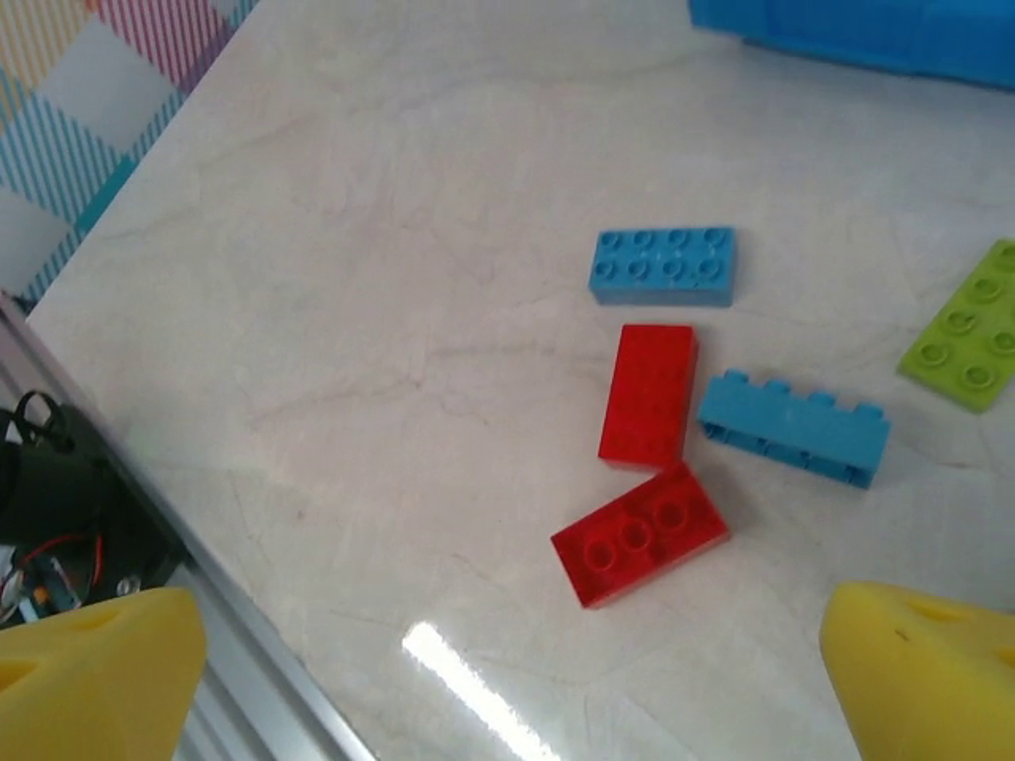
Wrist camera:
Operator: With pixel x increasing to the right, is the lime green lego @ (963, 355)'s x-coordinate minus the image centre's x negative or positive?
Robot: Positive.
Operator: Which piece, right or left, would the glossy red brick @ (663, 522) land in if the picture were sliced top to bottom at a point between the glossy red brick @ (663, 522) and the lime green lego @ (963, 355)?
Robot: Left.
